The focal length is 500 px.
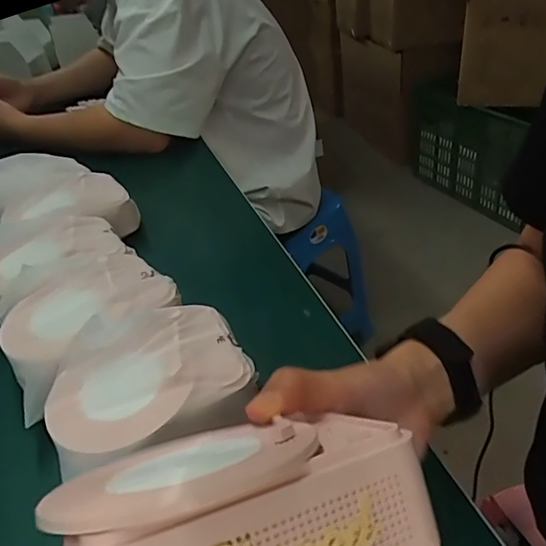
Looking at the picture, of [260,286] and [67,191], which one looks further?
[260,286]

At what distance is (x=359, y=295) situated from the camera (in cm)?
133.7

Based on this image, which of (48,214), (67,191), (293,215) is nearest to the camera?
(48,214)

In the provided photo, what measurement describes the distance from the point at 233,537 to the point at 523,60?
1672 millimetres

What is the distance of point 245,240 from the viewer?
107.9 cm

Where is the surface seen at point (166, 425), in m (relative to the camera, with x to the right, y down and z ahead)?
(-0.066, 0.095, 0.327)

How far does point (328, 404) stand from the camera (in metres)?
0.26

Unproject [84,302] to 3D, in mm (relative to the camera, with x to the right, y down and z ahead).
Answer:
(-153, 23, 423)

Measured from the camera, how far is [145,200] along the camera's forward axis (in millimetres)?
896

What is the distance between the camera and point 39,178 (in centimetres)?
60.6

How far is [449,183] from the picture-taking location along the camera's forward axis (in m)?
2.00

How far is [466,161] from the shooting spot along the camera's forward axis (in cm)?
186.3

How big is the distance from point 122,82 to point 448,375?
25.50 inches

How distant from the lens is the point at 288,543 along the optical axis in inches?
6.62

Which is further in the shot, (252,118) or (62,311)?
(252,118)

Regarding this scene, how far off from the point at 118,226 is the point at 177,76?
286mm

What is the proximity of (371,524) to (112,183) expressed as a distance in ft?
1.76

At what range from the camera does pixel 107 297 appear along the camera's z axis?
0.43 metres

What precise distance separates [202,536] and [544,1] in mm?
1680

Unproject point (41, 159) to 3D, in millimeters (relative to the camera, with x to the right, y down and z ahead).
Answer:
(-299, -148, 661)

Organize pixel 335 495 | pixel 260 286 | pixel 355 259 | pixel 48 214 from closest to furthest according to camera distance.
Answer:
1. pixel 335 495
2. pixel 48 214
3. pixel 260 286
4. pixel 355 259

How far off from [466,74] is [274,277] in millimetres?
995

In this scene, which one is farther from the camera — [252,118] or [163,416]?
[252,118]
